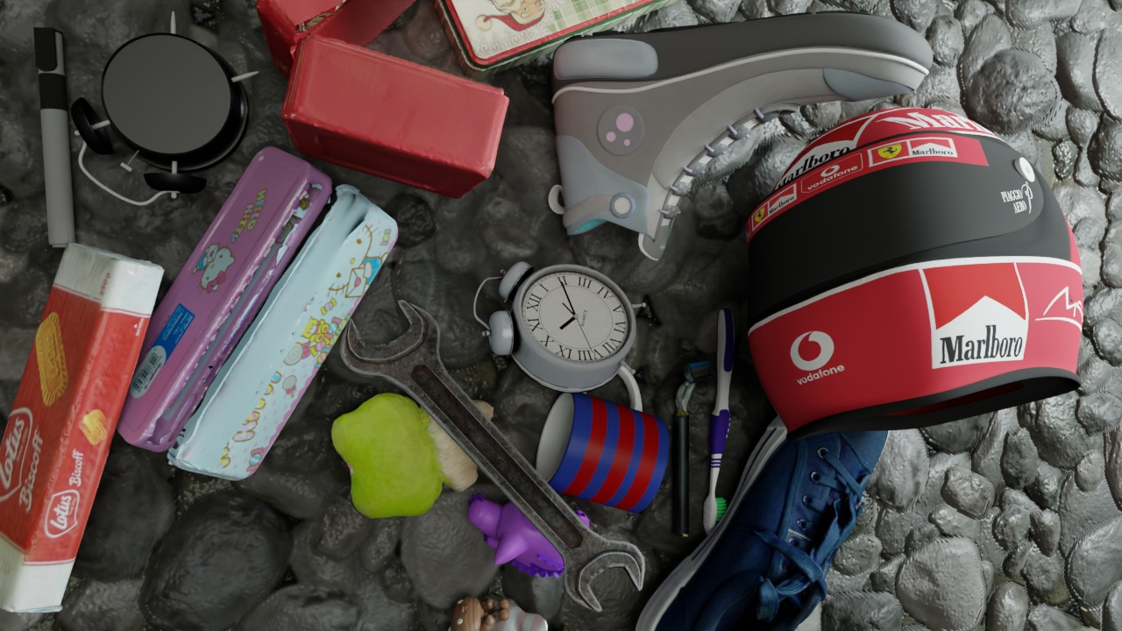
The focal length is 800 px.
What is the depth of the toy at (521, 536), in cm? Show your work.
Opposite edges: (471, 496), (548, 577)
True size across the view ≈ 8.1 cm
Size in the image = √((548 - 471)² + (577 - 496)²) = 112 px
Distance = focal length · true size / size in the image = 800 · 8.1 / 112 = 57.9 cm
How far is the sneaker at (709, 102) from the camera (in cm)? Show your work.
Opposite edges: (552, 104), (932, 63)
True size across the view ≈ 26.5 cm
Size in the image = √((932 - 552)² + (104 - 63)²) = 382 px
Distance = focal length · true size / size in the image = 800 · 26.5 / 382 = 55.5 cm
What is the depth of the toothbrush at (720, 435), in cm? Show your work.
Opposite edges: (728, 308), (710, 531)
True size across the view ≈ 18.3 cm
Size in the image = √((728 - 710)² + (531 - 308)²) = 224 px
Distance = focal length · true size / size in the image = 800 · 18.3 / 224 = 65.4 cm
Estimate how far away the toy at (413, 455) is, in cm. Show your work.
Opposite edges: (365, 401), (429, 509)
True size across the view ≈ 9.1 cm
Size in the image = √((429 - 365)² + (509 - 401)²) = 126 px
Distance = focal length · true size / size in the image = 800 · 9.1 / 126 = 57.8 cm
